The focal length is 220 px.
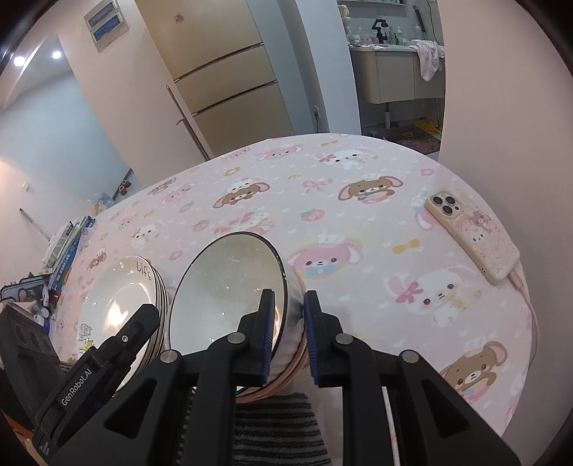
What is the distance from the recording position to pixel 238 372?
6.5 cm

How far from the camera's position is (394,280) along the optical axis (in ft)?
0.672

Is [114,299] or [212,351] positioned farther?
[114,299]

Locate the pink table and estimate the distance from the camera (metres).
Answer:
[358, 215], 0.270 metres

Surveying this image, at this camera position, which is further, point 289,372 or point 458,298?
point 458,298

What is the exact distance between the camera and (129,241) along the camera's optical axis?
394mm

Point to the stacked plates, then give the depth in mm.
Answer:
[121, 297], 272 mm

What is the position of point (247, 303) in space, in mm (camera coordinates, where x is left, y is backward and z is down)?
(28, -153, 46)

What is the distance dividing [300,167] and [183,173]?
32.0cm

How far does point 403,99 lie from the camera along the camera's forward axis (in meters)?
1.195

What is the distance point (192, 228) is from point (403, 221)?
31.8 cm

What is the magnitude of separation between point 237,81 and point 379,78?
0.905 meters

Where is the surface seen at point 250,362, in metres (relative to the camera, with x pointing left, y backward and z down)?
(0.013, -0.071, 0.045)

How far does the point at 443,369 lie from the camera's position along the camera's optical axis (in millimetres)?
134

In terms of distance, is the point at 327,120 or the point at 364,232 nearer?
the point at 364,232

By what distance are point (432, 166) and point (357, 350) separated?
13.71 inches

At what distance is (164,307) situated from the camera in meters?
0.216

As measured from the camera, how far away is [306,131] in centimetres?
177.9

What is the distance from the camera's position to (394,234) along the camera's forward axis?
238 mm
